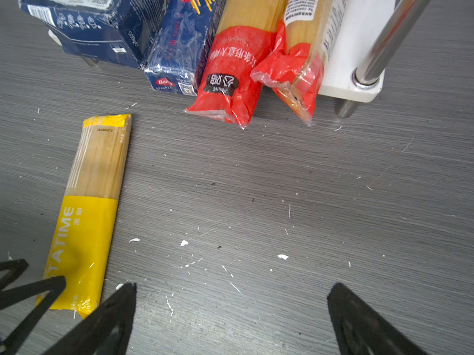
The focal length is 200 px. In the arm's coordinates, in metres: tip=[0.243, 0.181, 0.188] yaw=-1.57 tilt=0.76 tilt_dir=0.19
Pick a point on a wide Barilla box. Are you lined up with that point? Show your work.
Wide Barilla box: at (180, 49)
Spot straight below the gripper: (256, 258)
Offset right in the picture ≈ -0.071 m
Offset up in the picture ≈ 0.219 m
Picture right, in the arm's axes = (cos(yaw), sin(yaw)) = (cos(-1.57), sin(-1.57)) = (0.001, -1.000)
Picture up, in the arm's axes = (-sin(yaw), cos(yaw)) = (1.000, 0.001)
Move = offset right · picture right + offset up · picture up = -0.071 · (0.001, -1.000) + 0.219 · (1.000, 0.001) = (0.219, 0.071) m
Goal = tip + move = (0.243, 0.181) + (0.219, 0.071) = (0.462, 0.252) m
Length of the move = √(0.219² + 0.071²) = 0.230 m
Lined up (within 0.02 m)? 0.230 ≥ 0.02, so no
